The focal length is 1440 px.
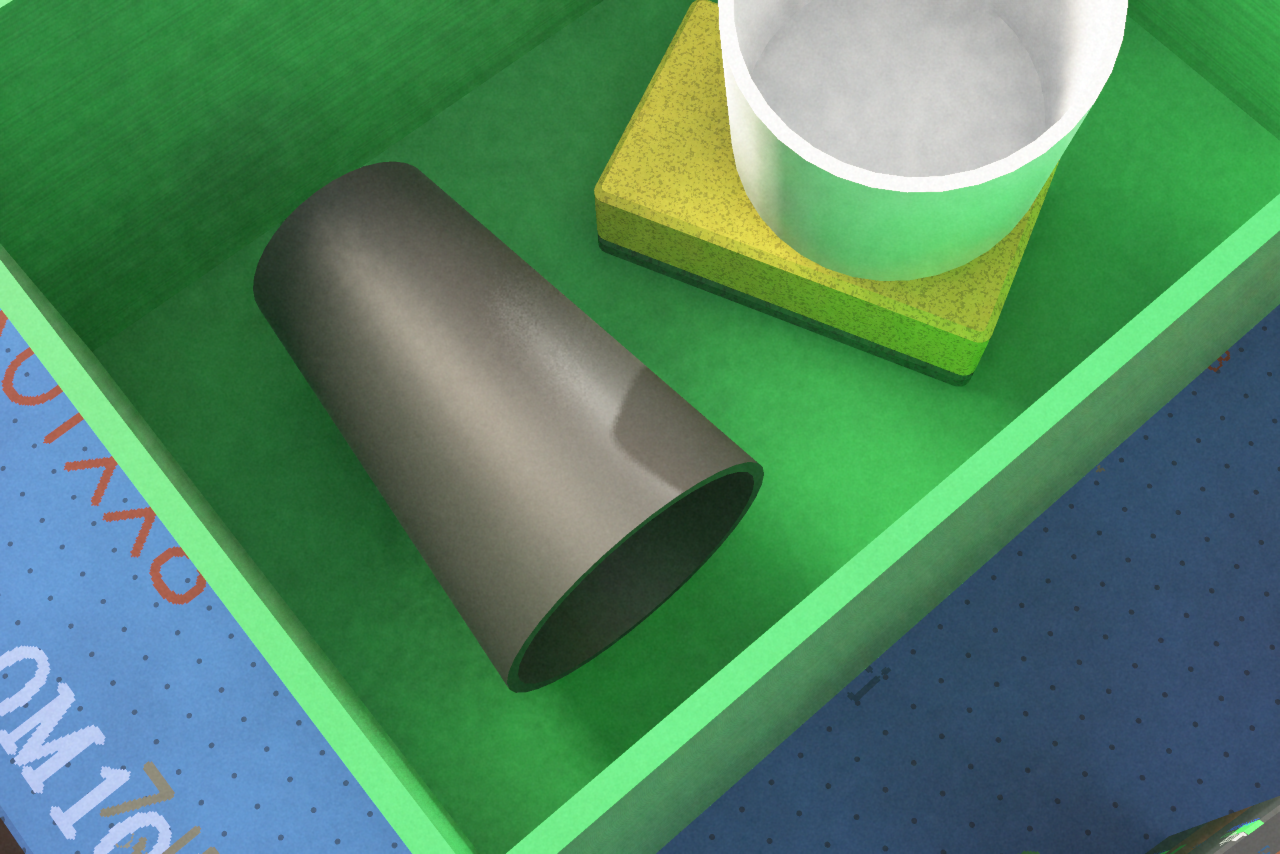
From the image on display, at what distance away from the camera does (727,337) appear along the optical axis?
382 mm

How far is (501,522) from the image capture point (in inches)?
11.52

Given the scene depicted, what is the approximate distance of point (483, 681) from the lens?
1.139 ft

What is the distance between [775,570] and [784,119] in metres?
0.112

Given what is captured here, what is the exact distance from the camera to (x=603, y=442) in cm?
29.4

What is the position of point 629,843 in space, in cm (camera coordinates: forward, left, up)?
(27.9, 0.2, -8.1)

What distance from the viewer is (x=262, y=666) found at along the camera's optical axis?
0.352 m

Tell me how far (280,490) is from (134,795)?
0.081 m

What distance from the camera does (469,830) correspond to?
334 millimetres

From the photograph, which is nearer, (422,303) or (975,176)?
(975,176)

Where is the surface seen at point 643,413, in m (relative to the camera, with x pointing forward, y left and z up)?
(0.301, -0.001, 0.003)

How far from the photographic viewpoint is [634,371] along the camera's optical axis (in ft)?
1.028

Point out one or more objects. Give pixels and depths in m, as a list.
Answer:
- cup [498, 421]: 0.298 m

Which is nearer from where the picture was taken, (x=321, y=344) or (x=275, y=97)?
(x=321, y=344)

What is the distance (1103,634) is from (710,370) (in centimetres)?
11.9

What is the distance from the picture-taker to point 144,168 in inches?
13.53

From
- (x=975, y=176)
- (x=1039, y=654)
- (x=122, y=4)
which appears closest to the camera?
(x=975, y=176)

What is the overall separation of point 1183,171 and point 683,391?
0.155 metres
